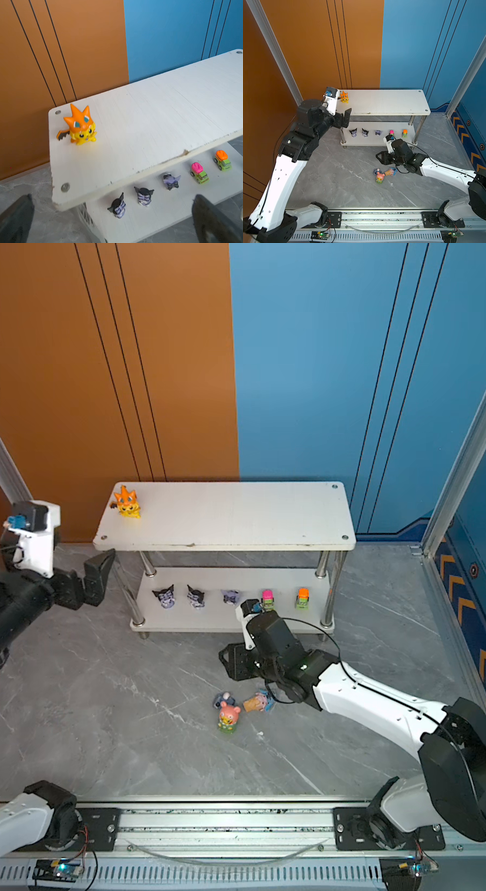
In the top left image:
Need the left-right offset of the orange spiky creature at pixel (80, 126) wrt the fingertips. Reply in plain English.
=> Roughly 41mm to the left for the orange spiky creature at pixel (80, 126).
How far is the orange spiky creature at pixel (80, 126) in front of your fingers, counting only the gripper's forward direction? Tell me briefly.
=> 133mm ahead.
